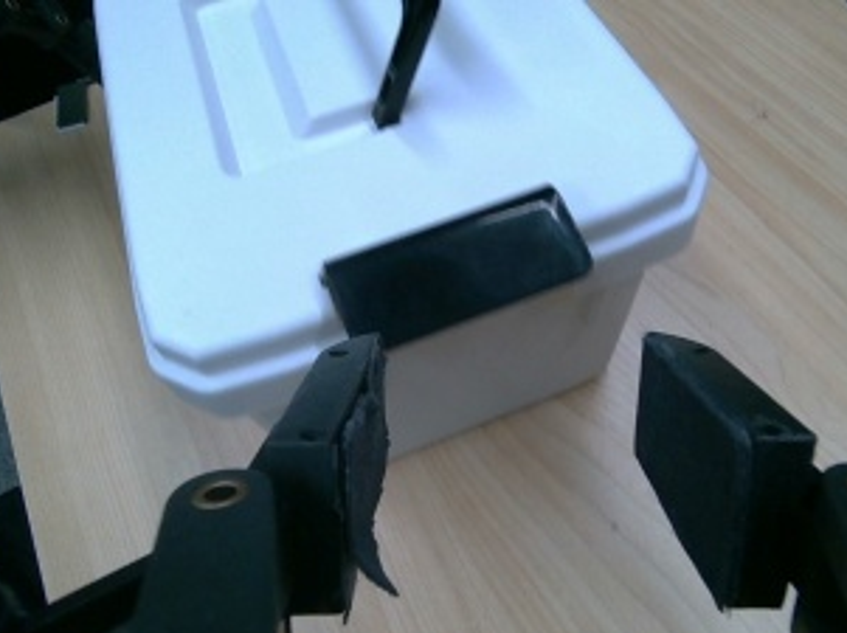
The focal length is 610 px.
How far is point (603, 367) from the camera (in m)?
0.295
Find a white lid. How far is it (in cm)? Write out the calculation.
Position in the image: (268, 184)
Endpoints: (122, 213), (688, 133)
Size in pixels = √((688 − 122)² + (213 − 133)²) = 572 px
Real size ≈ 17.7 cm
Depth = focal length × real size / size in pixels = 610 × 17.7 / 572 = 18.9 cm
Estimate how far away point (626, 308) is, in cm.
24.7
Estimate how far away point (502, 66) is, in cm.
20.8
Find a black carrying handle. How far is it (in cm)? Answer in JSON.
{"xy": [392, 113], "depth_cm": 19.6}
